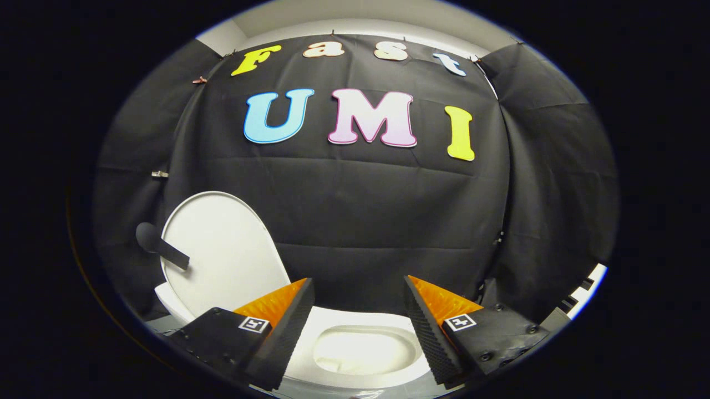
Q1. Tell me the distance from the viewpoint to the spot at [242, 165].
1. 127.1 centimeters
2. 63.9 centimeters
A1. 2

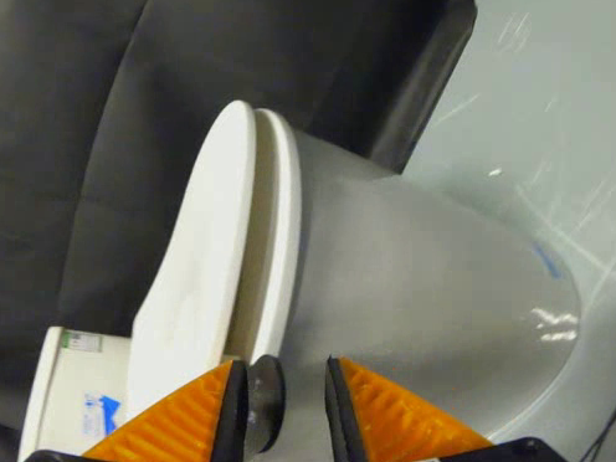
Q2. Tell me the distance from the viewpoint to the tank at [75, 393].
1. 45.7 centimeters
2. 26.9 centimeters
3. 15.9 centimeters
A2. 1

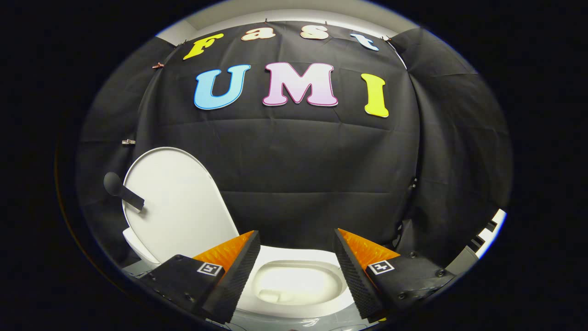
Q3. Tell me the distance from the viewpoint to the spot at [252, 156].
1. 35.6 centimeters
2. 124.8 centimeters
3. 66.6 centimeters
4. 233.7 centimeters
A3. 3

